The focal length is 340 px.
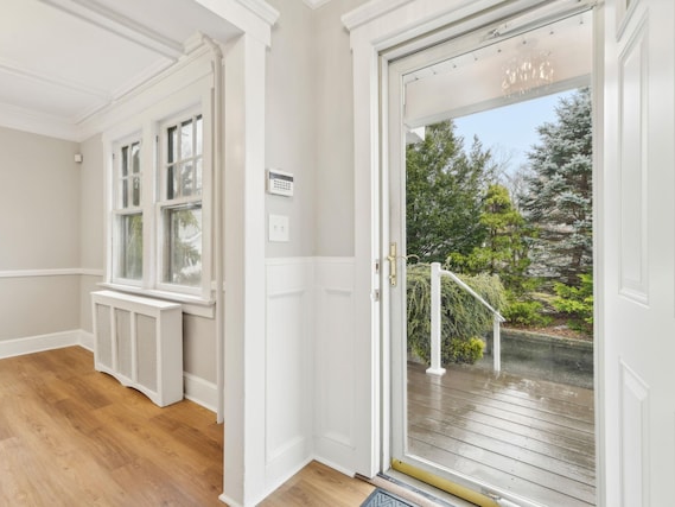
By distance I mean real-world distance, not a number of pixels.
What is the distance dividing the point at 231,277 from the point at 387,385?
0.95m

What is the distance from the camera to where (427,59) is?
1623mm

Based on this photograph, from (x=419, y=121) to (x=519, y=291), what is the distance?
3.11 ft

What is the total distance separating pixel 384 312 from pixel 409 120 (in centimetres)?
100

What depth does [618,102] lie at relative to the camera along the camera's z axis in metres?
0.97

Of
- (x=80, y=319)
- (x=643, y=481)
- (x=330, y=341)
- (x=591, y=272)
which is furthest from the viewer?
(x=80, y=319)

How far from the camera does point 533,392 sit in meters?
1.44

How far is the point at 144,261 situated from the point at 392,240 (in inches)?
96.9

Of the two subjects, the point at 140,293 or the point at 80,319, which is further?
the point at 80,319

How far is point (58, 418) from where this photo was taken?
7.66 feet

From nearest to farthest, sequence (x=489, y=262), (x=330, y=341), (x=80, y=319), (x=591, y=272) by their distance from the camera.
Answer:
(x=591, y=272) → (x=489, y=262) → (x=330, y=341) → (x=80, y=319)

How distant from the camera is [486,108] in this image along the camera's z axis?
4.95 feet

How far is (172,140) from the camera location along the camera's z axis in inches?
119

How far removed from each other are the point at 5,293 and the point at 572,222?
5.17 m

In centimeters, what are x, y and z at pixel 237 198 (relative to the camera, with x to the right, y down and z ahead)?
(-44, -24, 150)

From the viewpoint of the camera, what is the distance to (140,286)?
3241 millimetres

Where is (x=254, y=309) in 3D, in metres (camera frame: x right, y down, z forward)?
(-0.38, 0.25, 1.53)

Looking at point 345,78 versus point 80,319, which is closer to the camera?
point 345,78

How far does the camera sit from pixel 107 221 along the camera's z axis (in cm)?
363

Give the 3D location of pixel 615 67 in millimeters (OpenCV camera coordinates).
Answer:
(842, -564, 1008)

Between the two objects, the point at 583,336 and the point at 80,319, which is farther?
the point at 80,319

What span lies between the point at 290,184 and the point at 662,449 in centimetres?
154

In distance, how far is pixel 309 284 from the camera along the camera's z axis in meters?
1.82
